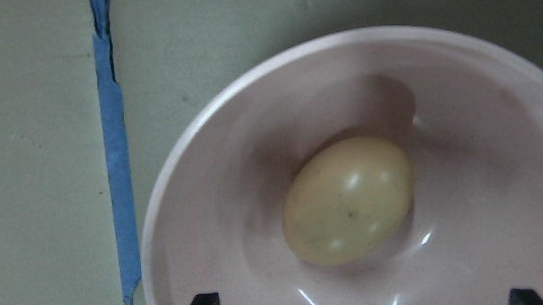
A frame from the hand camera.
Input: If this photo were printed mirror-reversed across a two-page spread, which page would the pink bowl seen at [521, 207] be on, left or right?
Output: left
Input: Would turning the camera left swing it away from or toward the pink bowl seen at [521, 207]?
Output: away from
